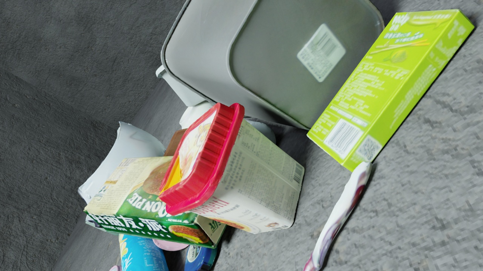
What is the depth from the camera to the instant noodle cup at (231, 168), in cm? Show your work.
Edge pixels: (174, 152), (302, 181)
Actual size across the line of sight ≈ 14.3 cm
Apparent size = √((302 - 174)² + (181 - 152)²) = 131 px
Focal length ≈ 350 px
Depth = focal length · actual size / apparent size = 350 · 14.3 / 131 = 38.2 cm
